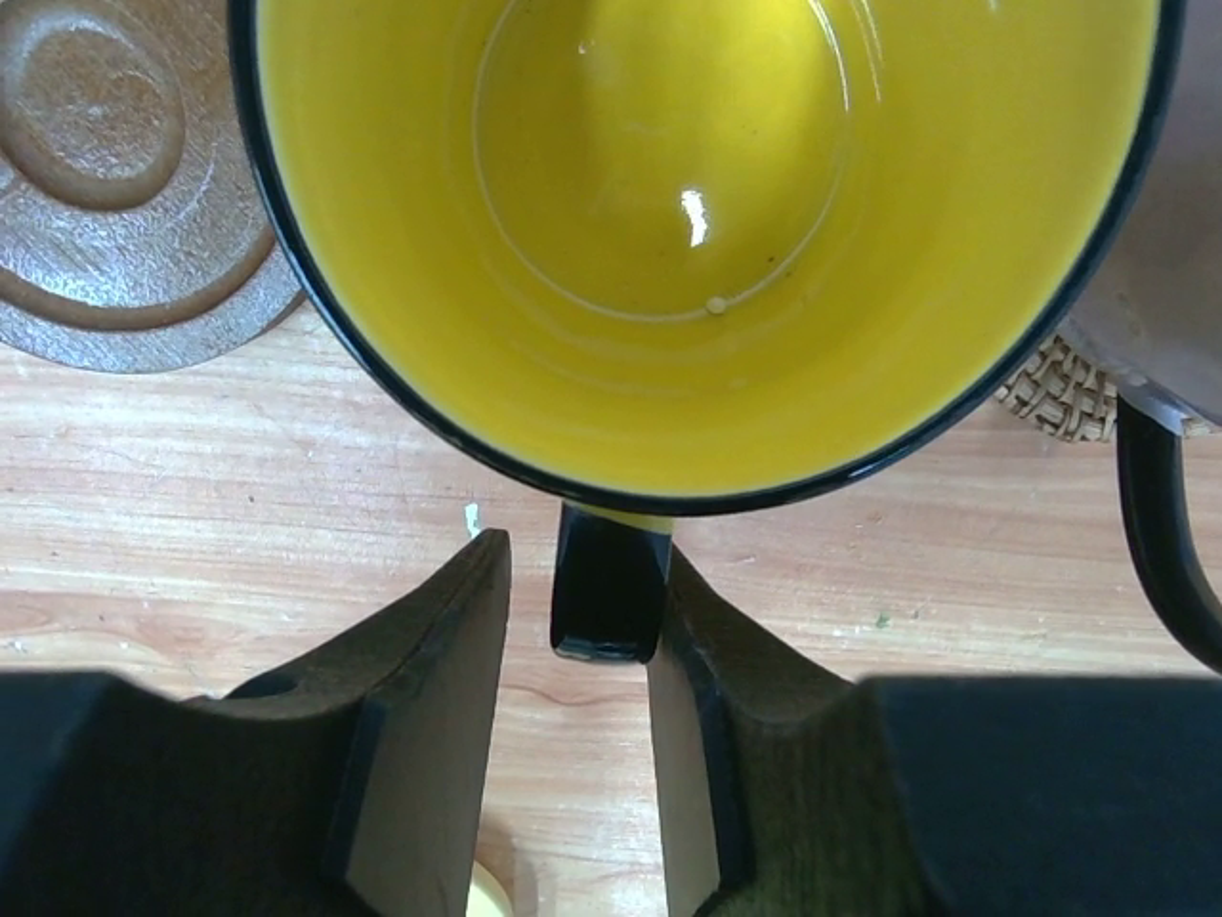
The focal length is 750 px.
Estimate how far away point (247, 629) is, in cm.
19.9
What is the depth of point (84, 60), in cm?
14.6
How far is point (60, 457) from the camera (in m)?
0.182
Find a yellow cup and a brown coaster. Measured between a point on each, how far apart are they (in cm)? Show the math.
Yellow cup: pixel (680, 256), depth ≈ 14.7 cm
Brown coaster: pixel (142, 262), depth ≈ 15.7 cm
Gap across the image ≈ 11.4 cm
Depth gap = 15.7 - 14.7 = 1.0 cm
Straight-line distance = √(gap across the image² + depth gap²) = √(11.4² + 1.0²) = 11.4 cm
